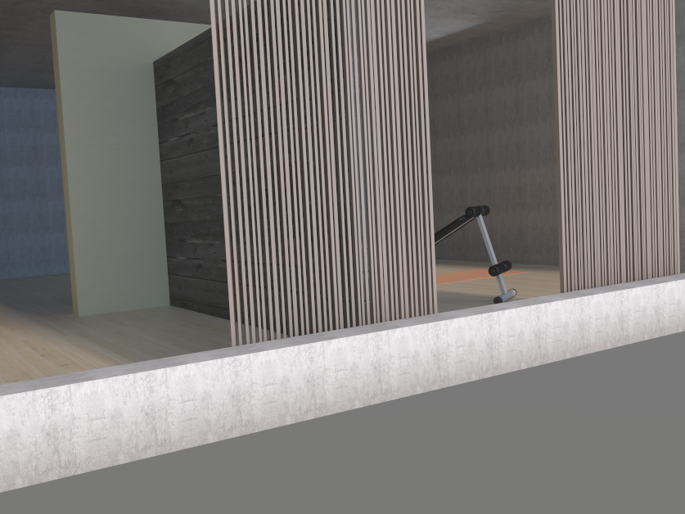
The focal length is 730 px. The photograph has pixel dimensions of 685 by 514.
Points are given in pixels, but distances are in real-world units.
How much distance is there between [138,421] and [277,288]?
817 mm

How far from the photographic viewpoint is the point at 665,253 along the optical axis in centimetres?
459

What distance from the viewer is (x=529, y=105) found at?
329 inches

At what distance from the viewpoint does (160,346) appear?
14.7 feet

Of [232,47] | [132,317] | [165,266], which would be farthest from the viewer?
[165,266]

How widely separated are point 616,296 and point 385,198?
1527mm

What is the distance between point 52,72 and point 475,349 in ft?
26.7

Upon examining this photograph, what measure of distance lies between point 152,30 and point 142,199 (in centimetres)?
148

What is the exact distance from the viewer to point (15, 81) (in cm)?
1009

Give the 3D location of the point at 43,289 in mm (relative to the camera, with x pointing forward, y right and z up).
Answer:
(8625, -3554, -385)

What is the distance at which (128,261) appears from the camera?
20.6 ft

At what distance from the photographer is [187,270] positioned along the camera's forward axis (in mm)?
6072

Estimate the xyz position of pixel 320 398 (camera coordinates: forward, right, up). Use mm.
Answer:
(2980, -91, -580)

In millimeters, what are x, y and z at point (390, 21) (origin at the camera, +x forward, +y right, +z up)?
(3416, 227, 1107)

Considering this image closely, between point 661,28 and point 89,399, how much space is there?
398 centimetres

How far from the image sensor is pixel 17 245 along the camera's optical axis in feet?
35.0

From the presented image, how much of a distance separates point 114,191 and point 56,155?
5357mm

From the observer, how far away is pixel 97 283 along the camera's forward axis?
20.2 feet

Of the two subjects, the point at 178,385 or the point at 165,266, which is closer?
the point at 178,385

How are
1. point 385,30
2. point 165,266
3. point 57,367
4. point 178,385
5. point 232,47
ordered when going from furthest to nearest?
point 165,266 > point 232,47 > point 57,367 > point 385,30 > point 178,385

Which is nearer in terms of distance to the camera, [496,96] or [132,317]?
[132,317]

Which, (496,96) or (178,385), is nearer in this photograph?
(178,385)

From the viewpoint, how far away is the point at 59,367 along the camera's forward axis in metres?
4.00
